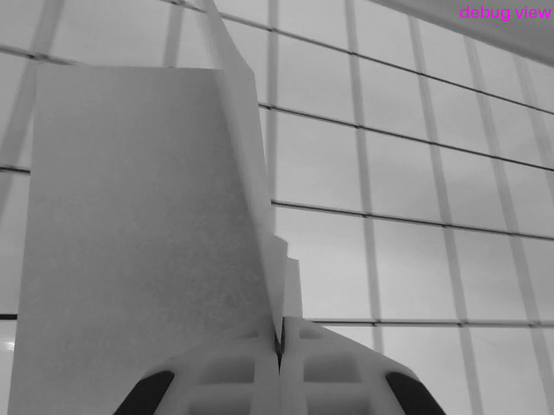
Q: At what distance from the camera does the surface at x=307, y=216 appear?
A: Approx. 0.311 m
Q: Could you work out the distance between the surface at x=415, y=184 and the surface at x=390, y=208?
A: Approx. 0.049 m
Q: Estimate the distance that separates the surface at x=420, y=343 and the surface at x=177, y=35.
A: Approx. 0.367 m
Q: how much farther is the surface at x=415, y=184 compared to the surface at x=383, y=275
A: Approx. 0.049 m
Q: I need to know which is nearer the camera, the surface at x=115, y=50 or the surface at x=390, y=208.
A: The surface at x=115, y=50
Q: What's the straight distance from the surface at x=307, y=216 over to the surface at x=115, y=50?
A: Approx. 0.225 m
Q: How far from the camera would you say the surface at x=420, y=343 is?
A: Approx. 0.309 m
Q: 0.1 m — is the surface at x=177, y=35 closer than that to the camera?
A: No
